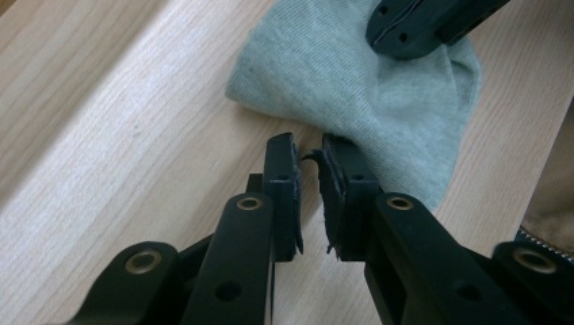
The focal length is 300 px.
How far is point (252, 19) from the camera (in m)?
0.121
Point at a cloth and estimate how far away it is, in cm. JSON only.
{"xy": [312, 77], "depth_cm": 8.4}
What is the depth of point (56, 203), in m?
0.100
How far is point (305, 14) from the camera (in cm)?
8.5
